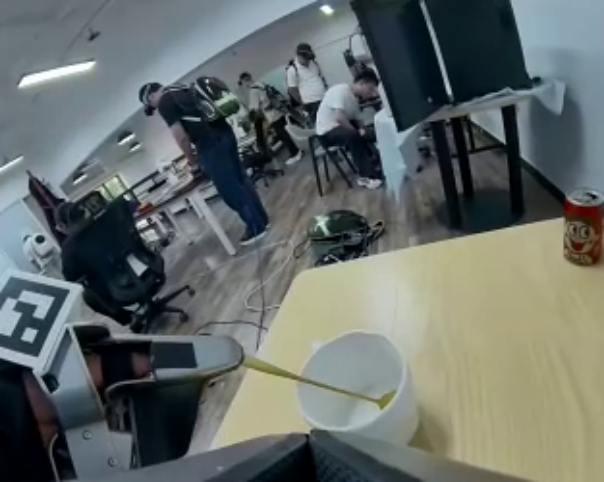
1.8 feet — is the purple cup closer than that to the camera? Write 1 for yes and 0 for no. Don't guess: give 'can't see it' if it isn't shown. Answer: can't see it
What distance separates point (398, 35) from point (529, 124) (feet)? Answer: 4.3 feet
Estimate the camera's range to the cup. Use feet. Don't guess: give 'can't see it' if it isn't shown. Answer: 0.9 feet
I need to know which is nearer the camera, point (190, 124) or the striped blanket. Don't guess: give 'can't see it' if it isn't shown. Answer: can't see it
